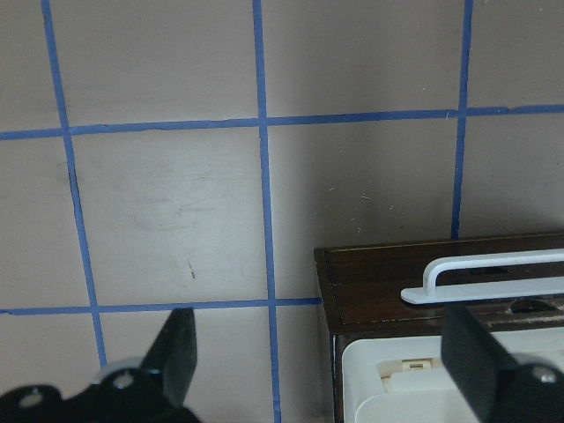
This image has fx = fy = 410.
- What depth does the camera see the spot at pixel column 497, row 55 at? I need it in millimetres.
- about 479 millimetres
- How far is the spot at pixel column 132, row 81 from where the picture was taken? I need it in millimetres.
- about 485 millimetres
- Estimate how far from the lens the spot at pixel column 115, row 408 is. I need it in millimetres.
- about 89 millimetres
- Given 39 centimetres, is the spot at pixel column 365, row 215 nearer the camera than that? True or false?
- false
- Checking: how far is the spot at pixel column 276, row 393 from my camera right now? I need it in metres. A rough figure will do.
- about 0.58 metres
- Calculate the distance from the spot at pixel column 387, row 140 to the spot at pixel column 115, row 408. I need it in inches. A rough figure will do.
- about 18 inches
